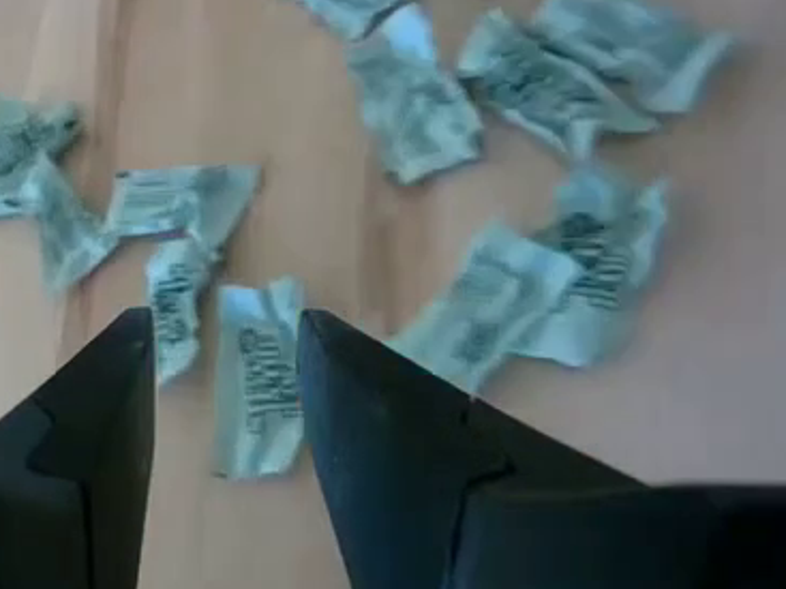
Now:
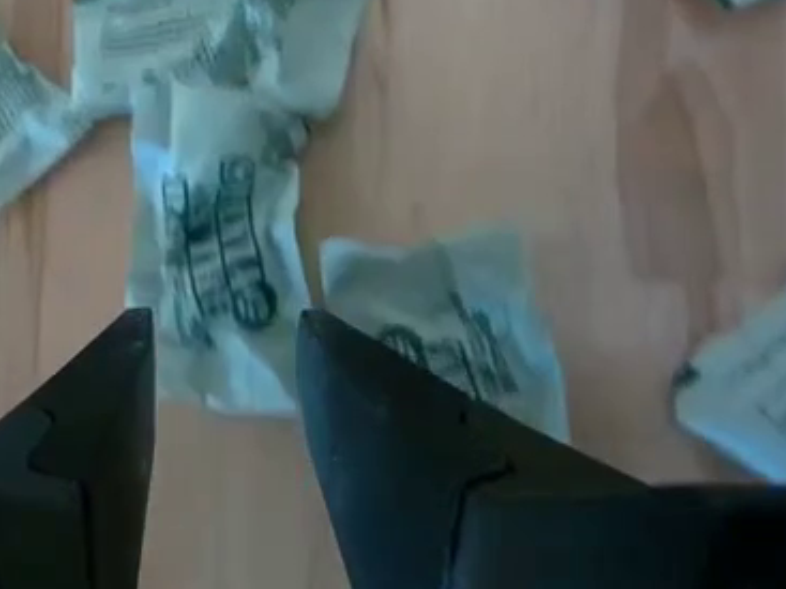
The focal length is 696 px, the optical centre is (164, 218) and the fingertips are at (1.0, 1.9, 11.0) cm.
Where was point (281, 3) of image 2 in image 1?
[207, 192]
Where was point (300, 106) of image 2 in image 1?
[208, 242]
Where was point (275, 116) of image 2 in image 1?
[198, 246]
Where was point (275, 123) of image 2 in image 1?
[199, 249]
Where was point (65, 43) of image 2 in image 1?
[109, 199]
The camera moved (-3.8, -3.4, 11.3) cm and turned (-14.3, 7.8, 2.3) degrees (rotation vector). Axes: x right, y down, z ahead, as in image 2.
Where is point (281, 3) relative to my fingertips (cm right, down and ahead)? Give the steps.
Same point in image 1: (207, 192)
Lens distortion: small
With the camera's turn undone = (207, 192) rotated by (14.3, -7.8, -2.3) degrees = (107, 12)
Shift in x = 107 - 281 = -174 px
Pixels from centre = 107 - 164 = -57 px
Depth = (focal length × move right - pixels from centre × move ahead) / shift = (696 × (-3.8) - (-57) × 11.3) / (-174) = (-2644.8 - (-644.1)) / (-174) = -2000.7 / (-174) = 11.5 cm
Right of the camera = (x - centre x) × depth / focal length = (281 - 164) × 11.5 / 696 = 1.9 cm
Down from the camera = (y - centre y) × depth / focal length = (3 - 218) × 11.5 / 696 = -3.6 cm
Offset = (right, down, depth) - fingertips = (1.9, -3.6, 11.5) - (1.0, 1.9, 11.0) = (0.9, -5.5, 0.5) cm
Between the fingers? no
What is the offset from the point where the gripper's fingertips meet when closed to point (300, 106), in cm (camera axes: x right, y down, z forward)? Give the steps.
Same point in image 1: (208, 242)
Lens distortion: small
With the camera's turn undone = (208, 242) rotated by (14.3, -7.8, -2.3) degrees = (110, 66)
Shift in x = 110 - 300 = -190 px
Pixels from centre = 110 - 164 = -54 px
Depth = (focal length × move right - pixels from centre × move ahead) / shift = (696 × (-3.8) - (-54) × 11.3) / (-190) = (-2644.8 - (-610.2)) / (-190) = -2034.6 / (-190) = 10.7 cm
Right of the camera = (x - centre x) × depth / focal length = (300 - 164) × 10.7 / 696 = 2.1 cm
Down from the camera = (y - centre y) × depth / focal length = (106 - 218) × 10.7 / 696 = -1.7 cm
Offset = (right, down, depth) - fingertips = (2.1, -1.7, 10.7) - (1.0, 1.9, 11.0) = (1.1, -3.6, -0.3) cm
Between the fingers? no
